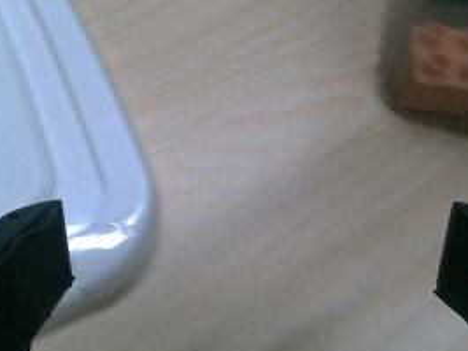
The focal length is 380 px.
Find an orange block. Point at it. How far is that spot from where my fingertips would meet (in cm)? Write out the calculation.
Where the fingertips would meet: pixel (251, 220), depth: about 11.4 cm
Orange block: pixel (444, 79), depth: about 17.0 cm
Forward = object depth - fingertip depth = 17.0 - 11.4 = 5.6 cm
Right of the fingertips: about 9.2 cm
Down from the fingertips: about -5.9 cm
Total distance = sqrt(forward^2 + right^2 + down^2) = sqrt(5.6^2 + 9.2^2 + (-5.9)^2) = 12.3 cm
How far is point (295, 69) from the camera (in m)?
0.196
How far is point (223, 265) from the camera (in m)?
0.150
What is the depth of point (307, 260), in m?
0.152
